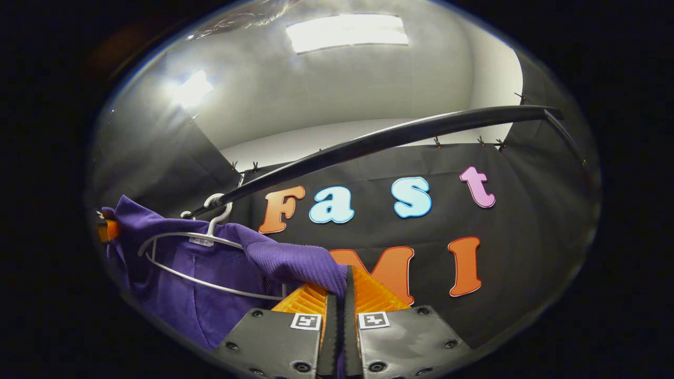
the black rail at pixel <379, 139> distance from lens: 135 millimeters
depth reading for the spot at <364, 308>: 72 millimeters
